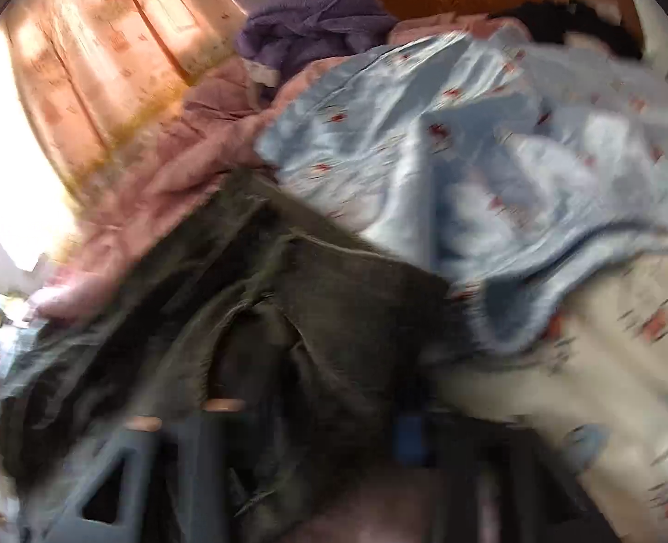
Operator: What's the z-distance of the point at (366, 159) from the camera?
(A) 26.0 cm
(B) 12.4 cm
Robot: (A)
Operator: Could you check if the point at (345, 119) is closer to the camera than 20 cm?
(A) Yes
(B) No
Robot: (B)
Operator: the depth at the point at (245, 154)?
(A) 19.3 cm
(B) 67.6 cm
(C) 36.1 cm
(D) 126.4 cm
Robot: (C)
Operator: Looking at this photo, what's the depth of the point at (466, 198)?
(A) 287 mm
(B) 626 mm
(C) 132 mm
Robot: (C)
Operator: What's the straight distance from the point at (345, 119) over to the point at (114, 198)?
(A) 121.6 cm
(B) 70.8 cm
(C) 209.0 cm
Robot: (B)
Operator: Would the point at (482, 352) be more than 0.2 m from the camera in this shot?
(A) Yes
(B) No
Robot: (B)
